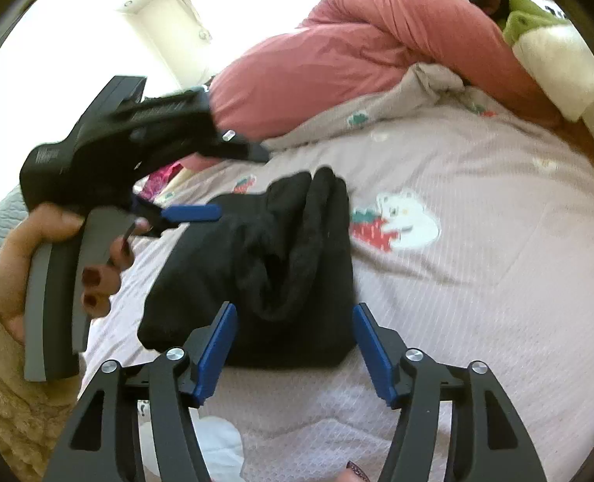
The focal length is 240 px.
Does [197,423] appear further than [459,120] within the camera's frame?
No

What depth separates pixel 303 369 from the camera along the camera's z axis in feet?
0.485

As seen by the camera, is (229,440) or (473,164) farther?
(473,164)

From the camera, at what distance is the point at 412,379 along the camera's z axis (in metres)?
0.063

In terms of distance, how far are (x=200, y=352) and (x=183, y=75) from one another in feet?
10.525

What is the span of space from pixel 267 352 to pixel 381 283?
0.098 meters

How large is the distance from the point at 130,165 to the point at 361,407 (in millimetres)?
196

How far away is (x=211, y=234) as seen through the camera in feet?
0.708

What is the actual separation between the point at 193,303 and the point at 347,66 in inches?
19.28

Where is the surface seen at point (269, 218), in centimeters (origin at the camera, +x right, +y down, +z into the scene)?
(-2.3, -1.9, 20.2)

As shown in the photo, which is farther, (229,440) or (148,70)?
(148,70)

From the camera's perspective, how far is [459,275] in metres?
0.143

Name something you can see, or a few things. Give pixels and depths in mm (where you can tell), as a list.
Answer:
- bear (402, 222): 212 mm
- garment (281, 273)

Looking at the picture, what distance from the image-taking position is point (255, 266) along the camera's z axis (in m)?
0.165

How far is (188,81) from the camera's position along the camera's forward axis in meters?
2.197

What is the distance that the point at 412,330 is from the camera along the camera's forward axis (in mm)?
133

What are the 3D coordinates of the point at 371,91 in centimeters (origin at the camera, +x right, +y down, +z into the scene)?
(14.8, -29.8, 38.8)

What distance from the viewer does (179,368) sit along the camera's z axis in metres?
0.066
